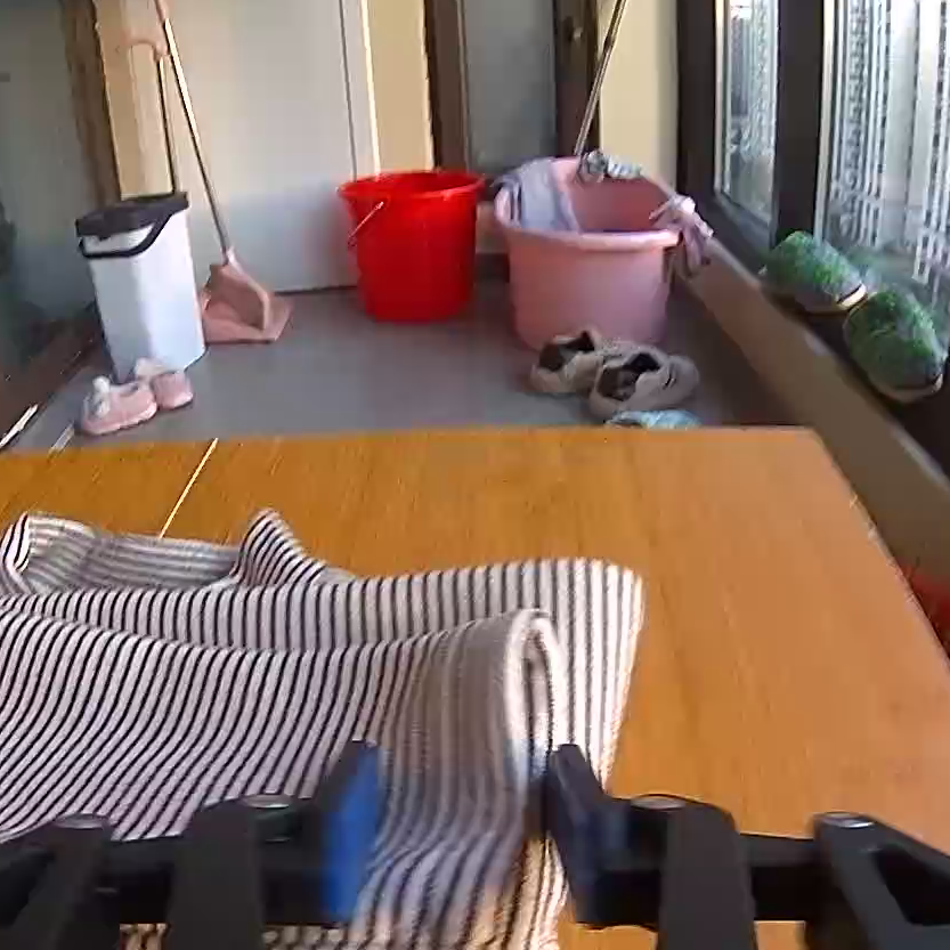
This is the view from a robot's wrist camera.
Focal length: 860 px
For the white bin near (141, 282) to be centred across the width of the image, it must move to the right.
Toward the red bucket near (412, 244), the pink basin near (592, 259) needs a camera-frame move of 0.36 meters left, 0.13 meters up and 0.27 meters forward.
